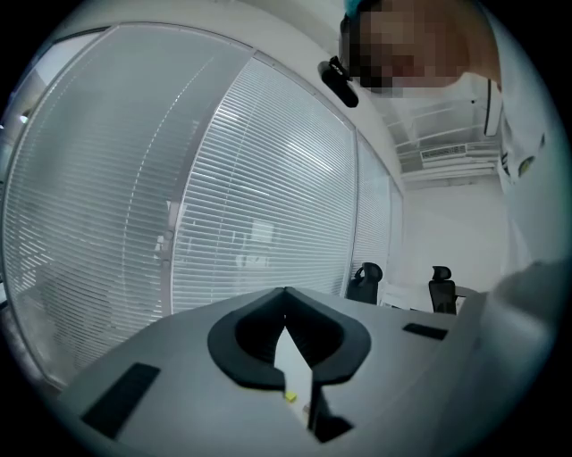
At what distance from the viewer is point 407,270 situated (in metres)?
2.12

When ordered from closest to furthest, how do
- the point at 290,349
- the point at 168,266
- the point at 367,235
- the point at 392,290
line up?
the point at 168,266, the point at 290,349, the point at 367,235, the point at 392,290

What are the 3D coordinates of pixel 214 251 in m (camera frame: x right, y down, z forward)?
(-0.256, 0.088, 0.449)

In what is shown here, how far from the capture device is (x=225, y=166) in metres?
0.46

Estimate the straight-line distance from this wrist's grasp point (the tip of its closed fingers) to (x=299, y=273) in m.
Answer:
0.60

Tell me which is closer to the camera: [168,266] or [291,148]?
[168,266]

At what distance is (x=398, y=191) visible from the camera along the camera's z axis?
1.94 metres

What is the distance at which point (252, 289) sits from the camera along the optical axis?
1.730 ft

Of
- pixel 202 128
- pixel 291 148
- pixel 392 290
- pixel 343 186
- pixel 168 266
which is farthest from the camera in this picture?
pixel 392 290

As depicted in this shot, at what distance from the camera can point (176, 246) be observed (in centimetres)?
37.3

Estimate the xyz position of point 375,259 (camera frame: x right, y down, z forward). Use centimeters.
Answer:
(96.5, 35.0, 127.4)

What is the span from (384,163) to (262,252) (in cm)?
199.0

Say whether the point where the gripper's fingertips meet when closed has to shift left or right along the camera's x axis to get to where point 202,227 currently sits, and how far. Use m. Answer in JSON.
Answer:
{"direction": "left", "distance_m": 0.297}

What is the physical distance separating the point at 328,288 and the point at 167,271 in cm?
85.8

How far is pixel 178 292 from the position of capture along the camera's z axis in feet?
1.21

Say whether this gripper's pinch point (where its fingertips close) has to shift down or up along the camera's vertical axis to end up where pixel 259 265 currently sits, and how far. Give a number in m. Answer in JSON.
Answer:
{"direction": "down", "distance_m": 0.110}

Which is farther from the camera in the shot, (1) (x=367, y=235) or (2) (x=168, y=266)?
(1) (x=367, y=235)

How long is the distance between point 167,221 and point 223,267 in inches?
9.94

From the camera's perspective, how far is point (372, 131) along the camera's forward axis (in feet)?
4.34

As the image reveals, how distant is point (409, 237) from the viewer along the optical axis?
2.22m

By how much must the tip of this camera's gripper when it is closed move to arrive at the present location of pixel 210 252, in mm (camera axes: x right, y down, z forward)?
(-277, 37, 330)

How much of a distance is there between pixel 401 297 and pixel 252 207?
196.3 cm

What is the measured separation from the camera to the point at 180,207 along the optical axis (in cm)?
38.1

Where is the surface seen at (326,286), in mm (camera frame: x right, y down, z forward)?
(262, 388, 806)

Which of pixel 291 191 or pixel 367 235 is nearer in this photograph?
pixel 291 191

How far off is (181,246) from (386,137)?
3.00 meters

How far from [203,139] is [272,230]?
0.46 m
